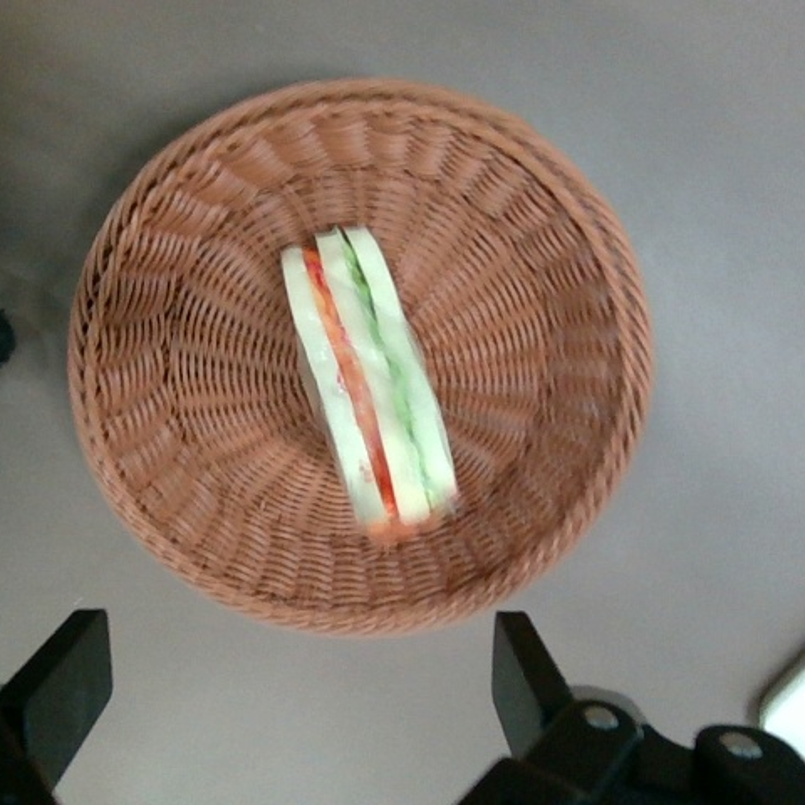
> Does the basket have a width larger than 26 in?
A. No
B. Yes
A
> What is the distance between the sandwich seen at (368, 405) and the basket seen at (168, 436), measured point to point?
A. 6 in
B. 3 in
A
